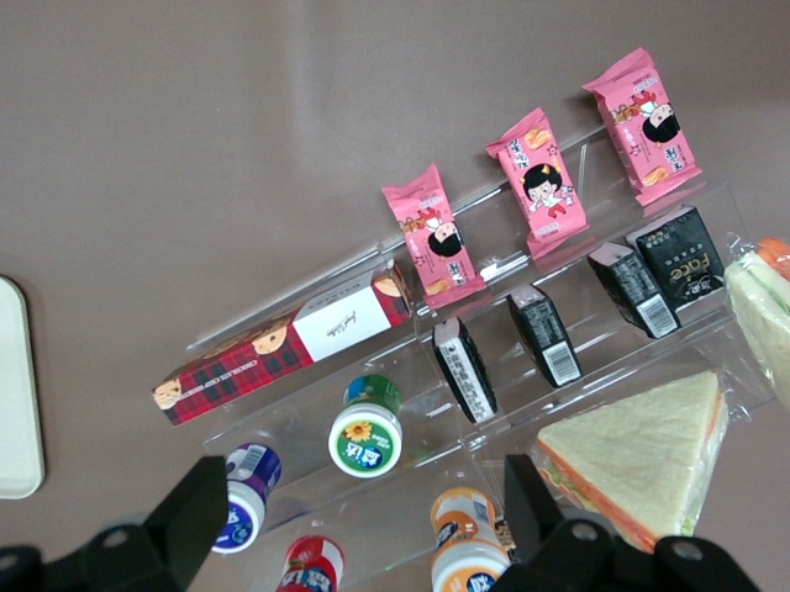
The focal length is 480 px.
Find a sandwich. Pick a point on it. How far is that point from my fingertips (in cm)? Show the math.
Where the fingertips would meet: pixel (370, 459), depth ≈ 15.5 cm
Sandwich: pixel (632, 459), depth ≈ 31.0 cm
Ahead = object depth - fingertip depth = 31.0 - 15.5 = 15.5 cm
Right of the fingertips ≈ 16.2 cm
Down from the fingertips ≈ 5.4 cm
Total distance = √(ahead² + right² + down²) = √(15.5² + 16.2² + 5.4²) = 23.1 cm
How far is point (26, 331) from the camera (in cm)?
52.4
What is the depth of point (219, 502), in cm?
13.6
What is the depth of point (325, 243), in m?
0.498
